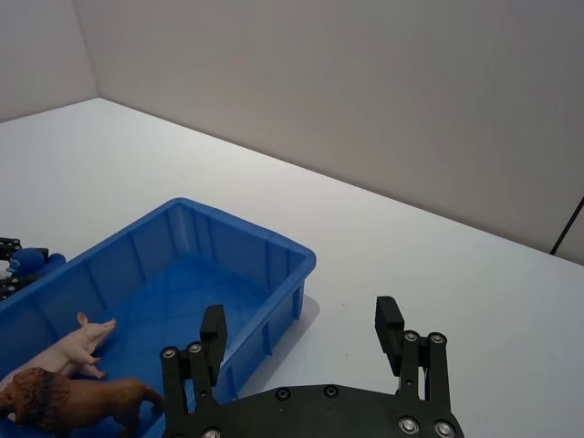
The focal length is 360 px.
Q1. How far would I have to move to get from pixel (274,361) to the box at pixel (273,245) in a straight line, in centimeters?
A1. 10.3 centimeters.

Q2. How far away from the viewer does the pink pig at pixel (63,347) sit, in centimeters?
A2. 28.1 centimeters.

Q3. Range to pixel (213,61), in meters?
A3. 0.616 meters.

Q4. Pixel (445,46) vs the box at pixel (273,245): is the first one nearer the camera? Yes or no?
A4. No.

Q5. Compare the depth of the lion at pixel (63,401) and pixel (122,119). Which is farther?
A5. Pixel (122,119).

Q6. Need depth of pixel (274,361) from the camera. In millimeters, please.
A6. 314 millimeters.

